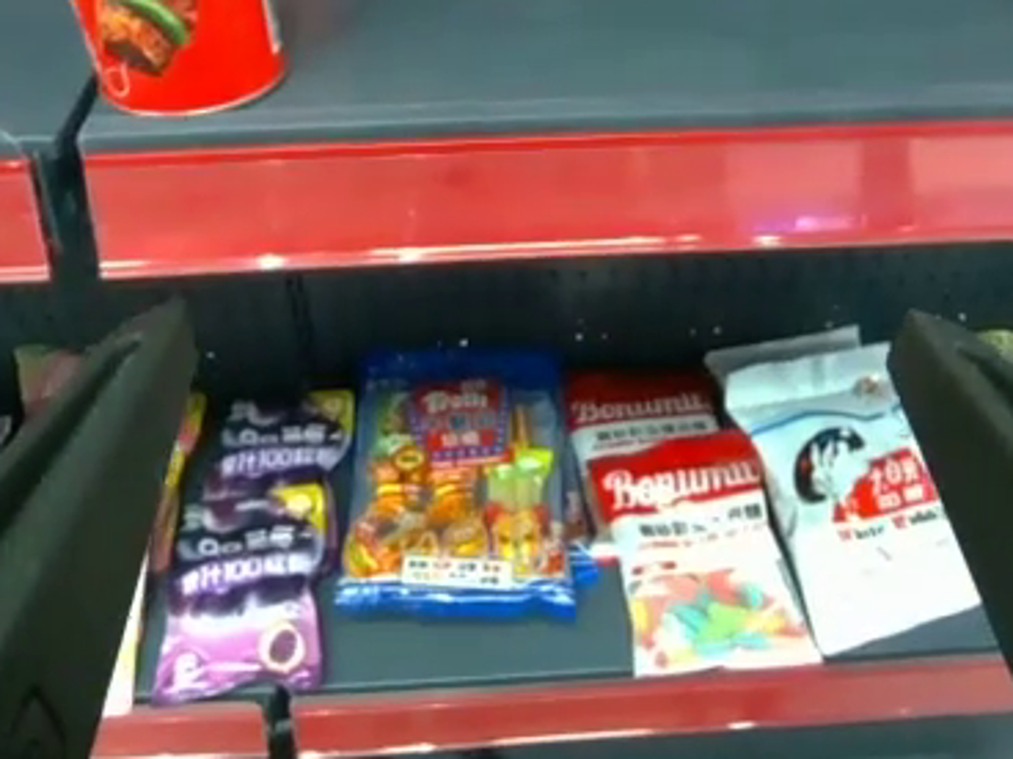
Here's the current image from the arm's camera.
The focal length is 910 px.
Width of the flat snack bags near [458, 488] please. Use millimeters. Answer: 153 millimeters.
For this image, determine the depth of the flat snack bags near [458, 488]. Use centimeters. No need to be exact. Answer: 67 centimeters.
